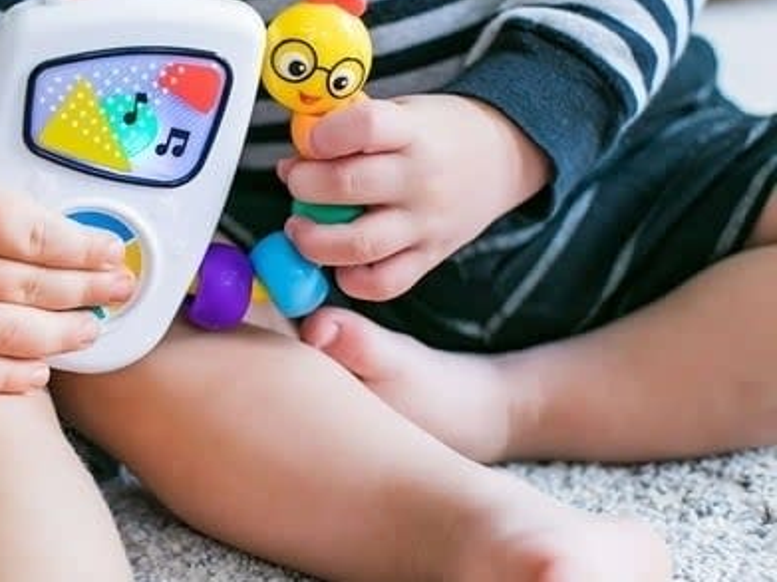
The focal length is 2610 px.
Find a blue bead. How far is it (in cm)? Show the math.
Location: (289, 277)
Opposite edges: (261, 239), (314, 308)
Size in the image = sqrt((314 - 261)^2 + (308 - 239)^2) = 87 px
Actual size: about 2.6 cm
Depth = focal length * actual size / size in the image = 2610 * 2.6 / 87 = 78.0 cm
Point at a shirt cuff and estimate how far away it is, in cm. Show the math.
Location: (547, 102)
Opposite edges: (493, 44), (599, 157)
Size in the image = sqrt((599 - 493)^2 + (157 - 44)^2) = 155 px
Actual size: about 4.8 cm
Depth = focal length * actual size / size in the image = 2610 * 4.8 / 155 = 80.8 cm
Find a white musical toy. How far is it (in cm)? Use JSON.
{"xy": [124, 130], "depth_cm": 74.5}
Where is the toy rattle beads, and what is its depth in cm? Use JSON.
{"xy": [309, 90], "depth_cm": 74.5}
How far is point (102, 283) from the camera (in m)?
0.755
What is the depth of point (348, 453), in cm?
75.1
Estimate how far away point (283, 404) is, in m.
0.767
